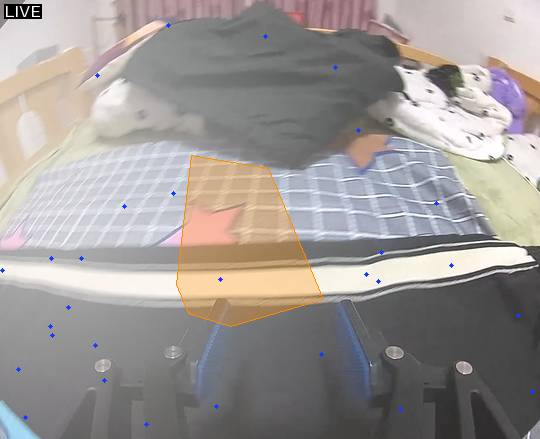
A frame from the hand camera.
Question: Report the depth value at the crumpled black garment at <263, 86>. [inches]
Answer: 14.6

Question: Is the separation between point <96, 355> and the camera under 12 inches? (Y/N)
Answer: Y

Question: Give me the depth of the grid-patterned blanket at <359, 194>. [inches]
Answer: 13.4

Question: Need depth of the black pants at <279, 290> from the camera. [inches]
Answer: 8.4

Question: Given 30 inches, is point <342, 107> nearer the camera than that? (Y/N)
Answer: Y

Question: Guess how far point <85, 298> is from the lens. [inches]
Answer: 7.9

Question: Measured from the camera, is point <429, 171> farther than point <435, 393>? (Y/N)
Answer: Y

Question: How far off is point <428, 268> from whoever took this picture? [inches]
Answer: 8.2

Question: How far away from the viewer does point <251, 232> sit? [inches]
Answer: 11.3

